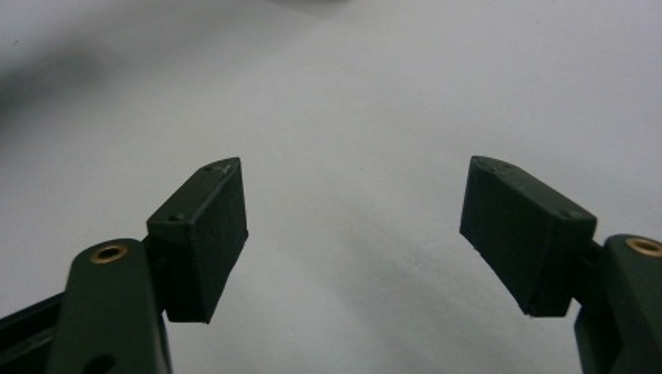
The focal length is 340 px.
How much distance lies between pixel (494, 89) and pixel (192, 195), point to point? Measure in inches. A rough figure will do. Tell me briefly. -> My estimate is 7 inches.
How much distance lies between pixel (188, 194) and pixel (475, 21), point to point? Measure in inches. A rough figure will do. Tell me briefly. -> My estimate is 9 inches.
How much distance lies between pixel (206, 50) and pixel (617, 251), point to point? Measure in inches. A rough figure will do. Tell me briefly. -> My estimate is 11 inches.
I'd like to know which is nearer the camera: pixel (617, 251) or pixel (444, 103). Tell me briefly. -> Going with pixel (617, 251).
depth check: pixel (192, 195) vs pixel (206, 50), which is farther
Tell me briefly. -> Pixel (206, 50).
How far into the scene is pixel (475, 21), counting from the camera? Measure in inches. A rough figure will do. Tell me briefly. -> I'd say 9 inches.
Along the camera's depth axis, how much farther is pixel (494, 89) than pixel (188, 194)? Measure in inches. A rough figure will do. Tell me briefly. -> Pixel (494, 89) sits 5 inches further back.
